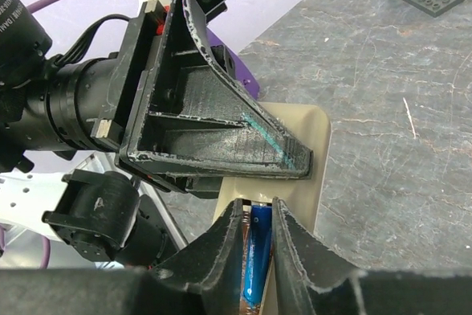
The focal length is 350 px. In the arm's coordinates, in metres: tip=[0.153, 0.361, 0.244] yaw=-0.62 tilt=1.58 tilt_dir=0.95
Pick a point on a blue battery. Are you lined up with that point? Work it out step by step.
Blue battery: pixel (258, 255)
Spot straight below the gripper: (258, 208)
Offset right in the image ~ -0.004 m
Offset up in the image ~ -0.017 m
Image right, in the arm's axes = (cos(yaw), sin(yaw)) = (cos(-0.62), sin(-0.62)) = (0.814, -0.581)
Image up, in the arm's axes = (-sin(yaw), cos(yaw)) = (0.581, 0.814)
Move = offset right * image right + offset up * image up = -0.004 * (0.814, -0.581) + (-0.017) * (0.581, 0.814) = (-0.013, -0.012) m
Target = tip + move = (0.153, 0.361) + (-0.013, -0.012) = (0.140, 0.349) m
Distance to move = sqrt((-0.013)**2 + (-0.012)**2) = 0.018 m
Lined up (within 0.02 m)? 0.018 < 0.02, so yes
